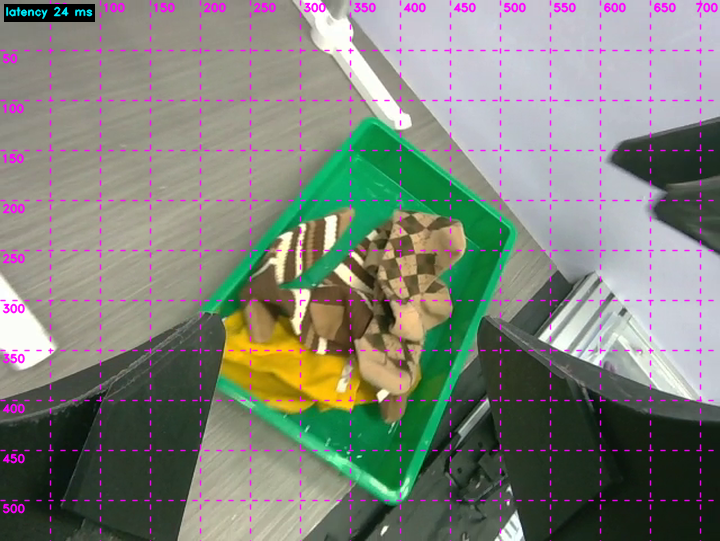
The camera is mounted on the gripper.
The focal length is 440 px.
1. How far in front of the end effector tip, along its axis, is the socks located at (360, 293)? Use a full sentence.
The fingertips would draw level with the socks located at (360, 293) after a forward move of 20.8 cm.
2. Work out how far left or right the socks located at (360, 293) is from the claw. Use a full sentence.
The arm's lateral step to align the jaws with the socks located at (360, 293) is 0.4 cm right.
